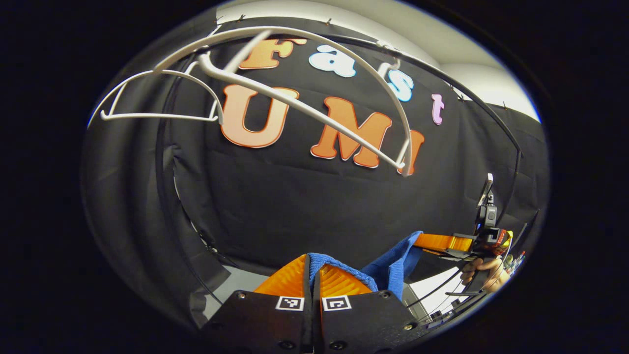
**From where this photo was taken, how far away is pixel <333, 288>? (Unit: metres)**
0.082 metres

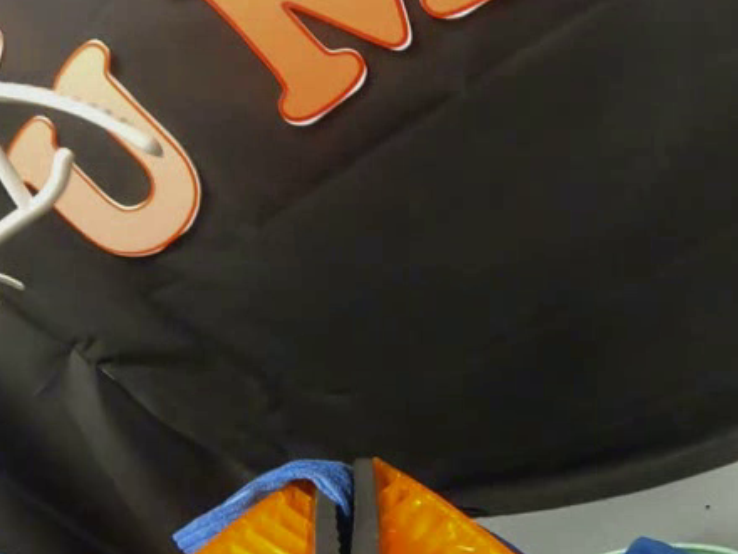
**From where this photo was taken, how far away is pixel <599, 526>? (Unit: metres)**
1.064 metres

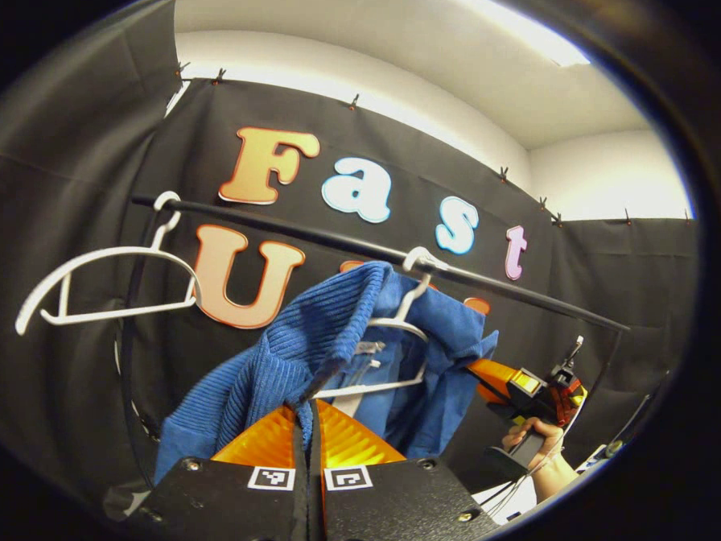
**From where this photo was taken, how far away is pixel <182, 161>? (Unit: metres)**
0.609 metres

